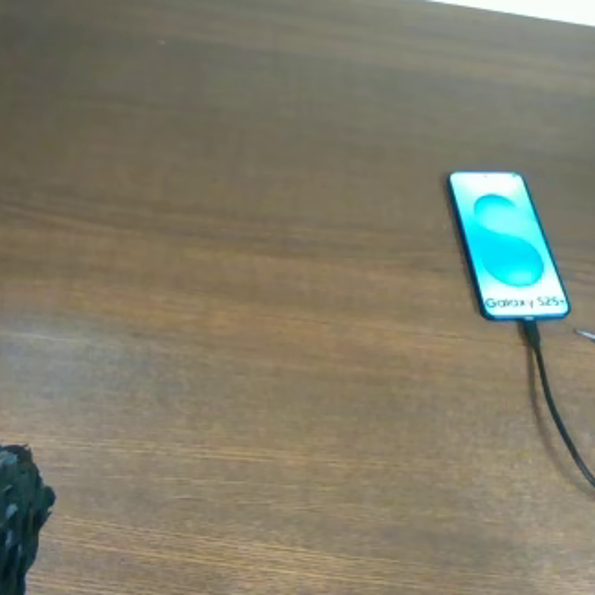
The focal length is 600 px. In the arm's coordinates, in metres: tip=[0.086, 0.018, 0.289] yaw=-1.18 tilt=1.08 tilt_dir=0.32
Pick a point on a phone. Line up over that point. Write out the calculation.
Phone: pixel (506, 246)
Spot straight below the gripper: below the image
Error right in the image ≈ 0.196 m
Error up in the image ≈ 0.285 m
Image right, in the arm's axes = (cos(yaw), sin(yaw)) = (cos(-1.18), sin(-1.18)) = (0.381, -0.925)
Image up, in the arm's axes = (-sin(yaw), cos(yaw)) = (0.925, 0.381)
Move = error right * image right + error up * image up = 0.196 * (0.381, -0.925) + 0.285 * (0.925, 0.381) = (0.338, -0.073) m
Target = tip + move = (0.086, 0.018) + (0.338, -0.073) = (0.424, -0.055) m
Length of the move = sqrt(0.338^2 + (-0.073)^2) = 0.346 m
Lined up before the move (within 0.02 m)? 0.346 >= 0.02, so no
